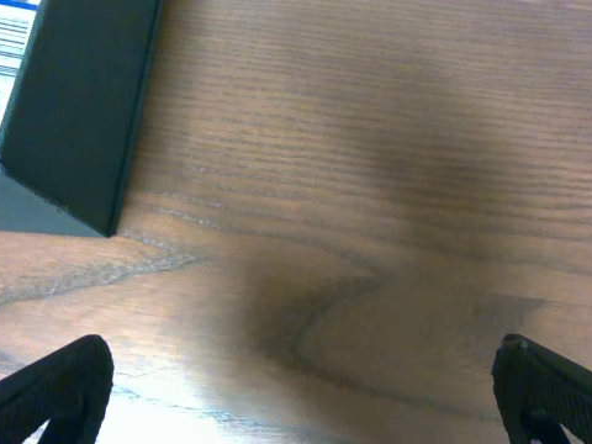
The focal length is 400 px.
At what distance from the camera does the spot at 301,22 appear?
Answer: ~22.3 cm.
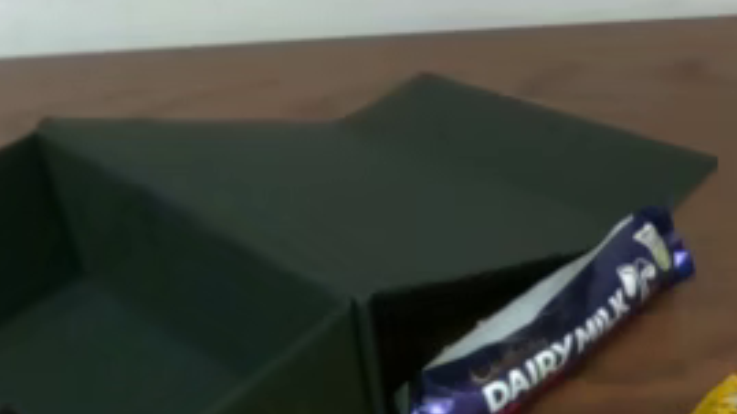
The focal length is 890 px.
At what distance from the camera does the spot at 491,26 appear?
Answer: ~58.3 cm.
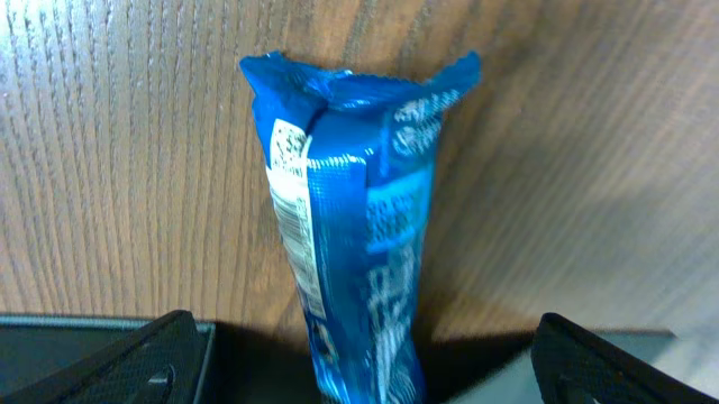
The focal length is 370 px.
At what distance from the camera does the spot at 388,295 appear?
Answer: ~10.2 cm.
